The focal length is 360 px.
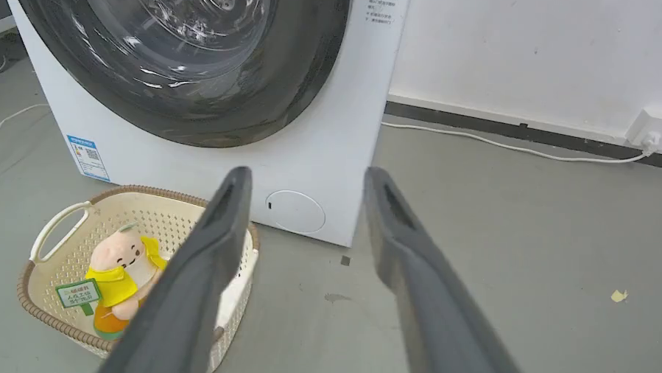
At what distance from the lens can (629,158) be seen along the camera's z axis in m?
1.013

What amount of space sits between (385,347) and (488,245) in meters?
0.326

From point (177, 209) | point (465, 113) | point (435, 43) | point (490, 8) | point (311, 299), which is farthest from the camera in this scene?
point (465, 113)

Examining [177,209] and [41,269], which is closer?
[41,269]

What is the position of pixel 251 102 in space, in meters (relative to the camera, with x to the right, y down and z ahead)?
(-0.106, -0.112, 0.466)

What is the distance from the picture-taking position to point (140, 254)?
519 millimetres

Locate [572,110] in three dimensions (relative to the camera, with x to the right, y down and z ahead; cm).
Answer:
(63.4, -20.2, 98.1)

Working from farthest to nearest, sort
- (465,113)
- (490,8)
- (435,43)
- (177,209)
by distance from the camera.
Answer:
1. (465,113)
2. (435,43)
3. (490,8)
4. (177,209)

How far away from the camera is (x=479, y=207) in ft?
2.829

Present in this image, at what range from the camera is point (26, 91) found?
1.026 meters

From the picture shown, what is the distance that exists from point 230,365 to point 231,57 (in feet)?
1.513

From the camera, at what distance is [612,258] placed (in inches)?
31.31

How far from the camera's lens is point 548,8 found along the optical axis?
2.719 ft

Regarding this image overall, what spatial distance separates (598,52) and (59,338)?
124.9 cm

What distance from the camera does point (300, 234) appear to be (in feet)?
2.319

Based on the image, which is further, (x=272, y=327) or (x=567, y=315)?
(x=567, y=315)

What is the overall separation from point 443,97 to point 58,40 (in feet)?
2.960

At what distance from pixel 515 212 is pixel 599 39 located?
45.3cm

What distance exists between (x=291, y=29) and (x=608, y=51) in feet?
2.810

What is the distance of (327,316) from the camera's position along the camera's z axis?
634 mm

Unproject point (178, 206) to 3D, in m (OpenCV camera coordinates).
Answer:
(-0.257, 0.034, 0.591)

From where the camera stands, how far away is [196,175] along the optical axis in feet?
2.154

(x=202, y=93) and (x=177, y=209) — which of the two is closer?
(x=202, y=93)
